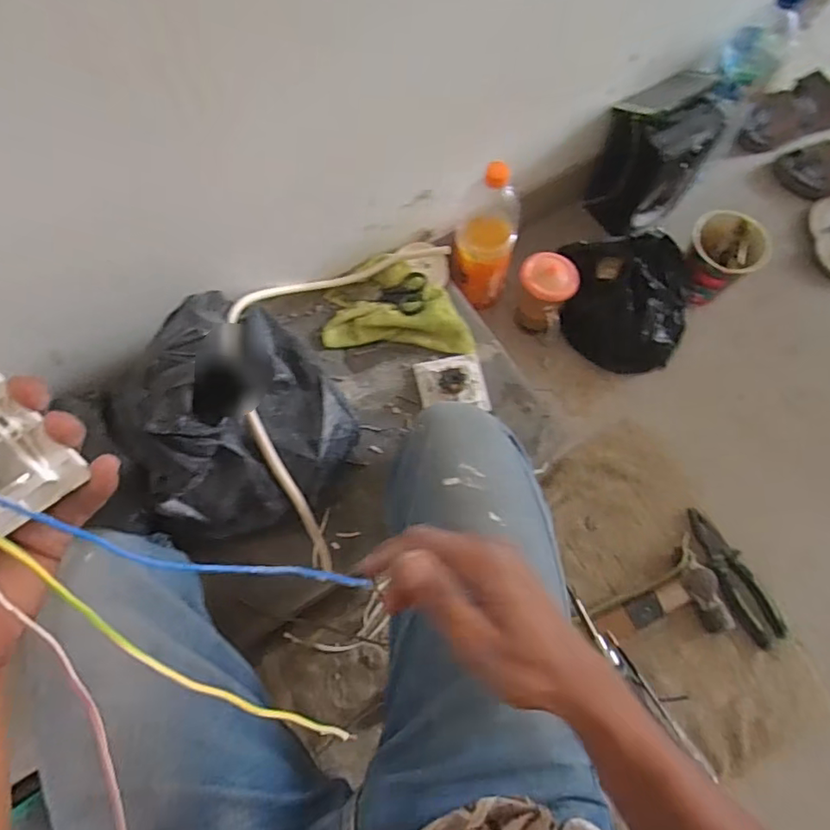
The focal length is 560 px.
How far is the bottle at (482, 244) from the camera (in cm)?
80.8
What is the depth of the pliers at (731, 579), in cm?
74.5
